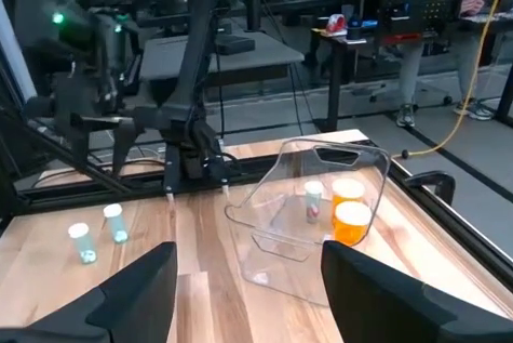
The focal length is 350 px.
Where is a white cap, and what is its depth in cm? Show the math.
Pixel: (354, 214)
Edge pixels: (335, 213), (370, 213)
Size in pixels = 370 − 335 = 35 px
Actual size ≈ 4.5 cm
Depth = focal length × actual size / size in pixels = 350 × 4.5 / 35 = 45.0 cm
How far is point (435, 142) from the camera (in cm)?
253.9
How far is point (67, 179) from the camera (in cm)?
75.8
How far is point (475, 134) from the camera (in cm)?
259.9
